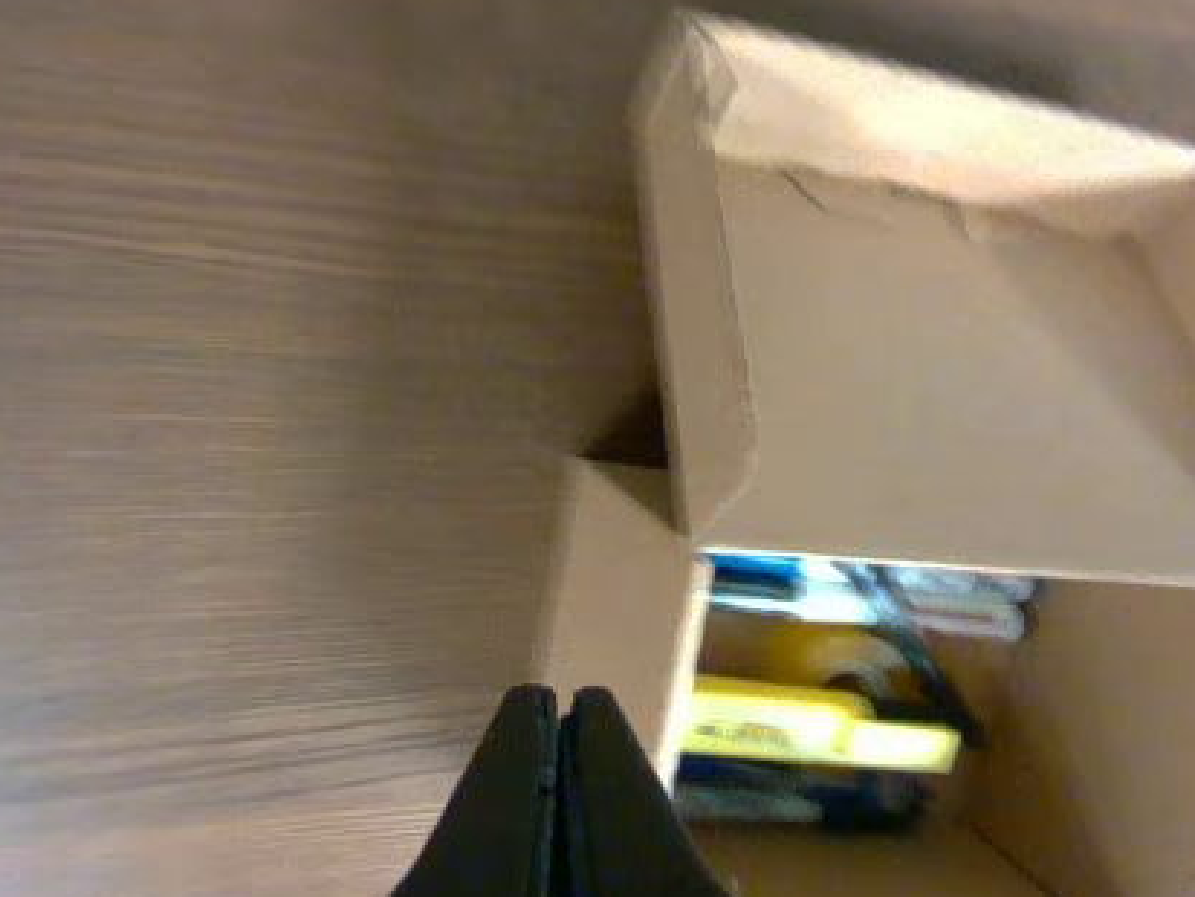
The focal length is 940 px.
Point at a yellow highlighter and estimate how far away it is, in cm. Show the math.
Location: (759, 721)
Edges: (818, 762), (825, 690)
Span in pixels = √((825 − 818)² + (762 − 690)²) = 72 px
Physical span ≈ 2.5 cm
Depth = focal length × physical span / span in pixels = 940 × 2.5 / 72 = 32.6 cm
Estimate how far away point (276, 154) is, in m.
0.277
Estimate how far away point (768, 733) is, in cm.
31.8
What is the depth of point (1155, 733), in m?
0.301
